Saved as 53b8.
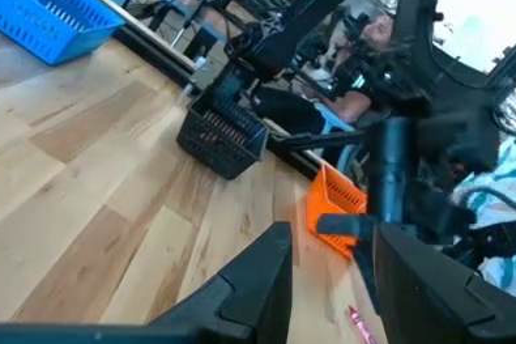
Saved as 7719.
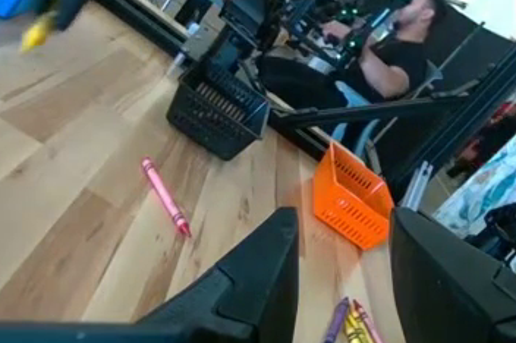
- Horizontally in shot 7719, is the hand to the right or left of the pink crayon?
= right
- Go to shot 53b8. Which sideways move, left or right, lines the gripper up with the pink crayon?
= right
